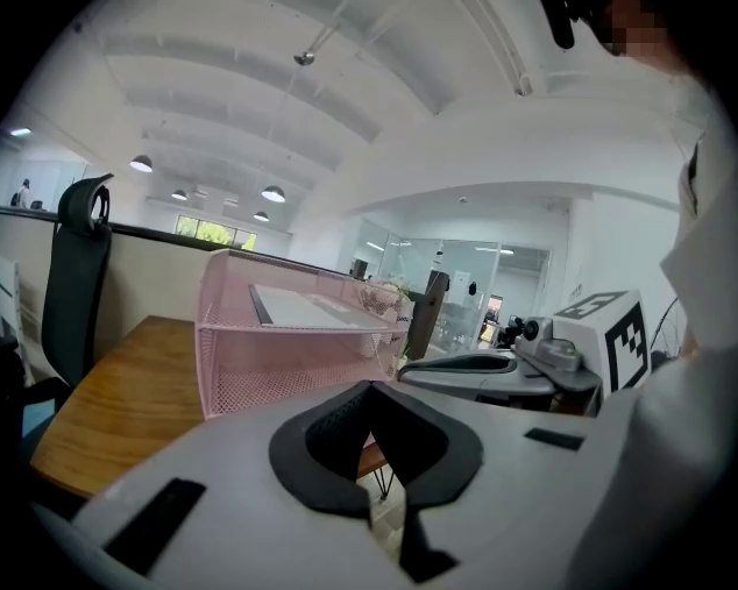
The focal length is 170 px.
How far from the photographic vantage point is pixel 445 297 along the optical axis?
3.496 meters

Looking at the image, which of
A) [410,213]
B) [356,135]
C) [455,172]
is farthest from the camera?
[410,213]

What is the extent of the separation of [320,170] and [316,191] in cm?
75.1

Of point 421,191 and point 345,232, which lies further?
point 345,232

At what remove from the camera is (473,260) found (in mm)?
3136

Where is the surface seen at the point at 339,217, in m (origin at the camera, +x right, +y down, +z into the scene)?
(-0.627, -1.647, 3.502)

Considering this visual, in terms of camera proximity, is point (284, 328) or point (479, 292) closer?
point (284, 328)

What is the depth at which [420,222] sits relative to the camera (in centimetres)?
408.5

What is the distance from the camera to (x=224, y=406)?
4.27 inches

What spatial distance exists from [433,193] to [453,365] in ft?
7.218

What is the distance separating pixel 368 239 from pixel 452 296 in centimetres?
237.2

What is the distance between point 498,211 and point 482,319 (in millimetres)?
2091

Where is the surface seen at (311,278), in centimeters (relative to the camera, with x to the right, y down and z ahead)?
(-15.7, -4.4, 46.5)

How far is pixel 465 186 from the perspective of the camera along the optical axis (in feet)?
4.808

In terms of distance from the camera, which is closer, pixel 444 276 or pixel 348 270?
pixel 444 276

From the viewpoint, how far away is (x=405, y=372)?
122 mm

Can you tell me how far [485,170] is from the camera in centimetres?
126.0

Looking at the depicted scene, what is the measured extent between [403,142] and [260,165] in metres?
3.737

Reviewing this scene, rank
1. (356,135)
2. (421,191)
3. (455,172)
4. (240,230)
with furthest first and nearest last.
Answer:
(240,230) > (356,135) > (421,191) > (455,172)

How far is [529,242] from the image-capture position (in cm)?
240.2

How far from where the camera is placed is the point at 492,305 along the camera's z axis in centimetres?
494.1

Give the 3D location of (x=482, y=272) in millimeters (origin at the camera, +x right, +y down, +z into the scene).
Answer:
(2139, -418, 2966)

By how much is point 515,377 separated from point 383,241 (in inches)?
181.82
